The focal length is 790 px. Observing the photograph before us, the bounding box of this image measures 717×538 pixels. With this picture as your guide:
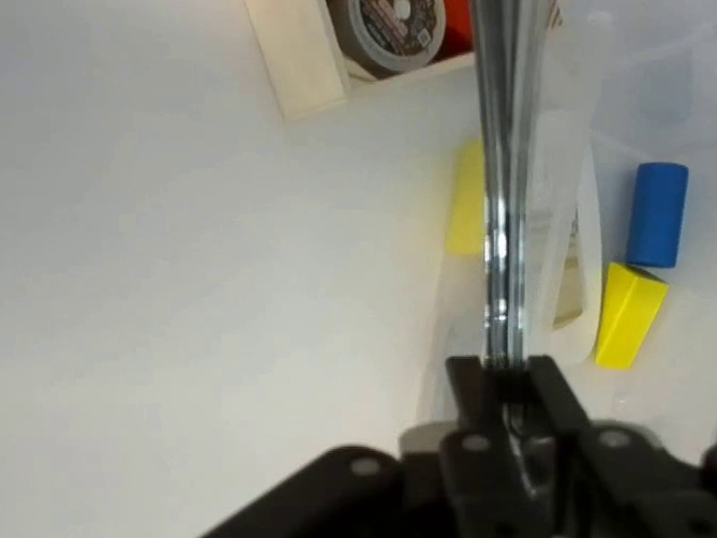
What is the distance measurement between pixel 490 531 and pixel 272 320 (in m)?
0.30

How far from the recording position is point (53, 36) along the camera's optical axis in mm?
338

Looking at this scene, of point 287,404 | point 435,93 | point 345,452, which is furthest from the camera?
point 435,93

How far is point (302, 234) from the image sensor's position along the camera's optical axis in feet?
1.32

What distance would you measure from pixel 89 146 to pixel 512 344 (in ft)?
0.81

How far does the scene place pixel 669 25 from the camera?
0.52 metres

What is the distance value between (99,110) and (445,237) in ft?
0.65

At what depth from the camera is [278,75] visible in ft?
1.25

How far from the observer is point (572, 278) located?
48.8cm

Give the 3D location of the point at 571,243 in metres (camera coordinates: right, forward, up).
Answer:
(0.131, 0.482, 0.015)

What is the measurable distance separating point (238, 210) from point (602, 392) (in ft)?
0.92

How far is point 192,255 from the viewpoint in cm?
37.2

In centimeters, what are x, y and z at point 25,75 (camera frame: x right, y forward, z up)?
(-13.8, 33.3, 8.0)

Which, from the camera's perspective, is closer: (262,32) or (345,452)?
(345,452)

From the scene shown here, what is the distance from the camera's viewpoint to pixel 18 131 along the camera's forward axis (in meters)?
0.33

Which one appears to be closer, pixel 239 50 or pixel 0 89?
pixel 0 89

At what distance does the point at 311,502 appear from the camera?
0.357ft

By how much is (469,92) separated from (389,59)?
8.9 centimetres

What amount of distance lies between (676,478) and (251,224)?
0.965 ft

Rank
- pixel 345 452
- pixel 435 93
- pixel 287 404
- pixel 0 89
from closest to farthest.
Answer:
pixel 345 452 < pixel 0 89 < pixel 287 404 < pixel 435 93

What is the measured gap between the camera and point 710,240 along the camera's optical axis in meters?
0.56

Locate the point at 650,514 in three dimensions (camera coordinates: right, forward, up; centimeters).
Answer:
(3.7, 9.8, -3.1)

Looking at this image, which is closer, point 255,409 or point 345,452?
point 345,452
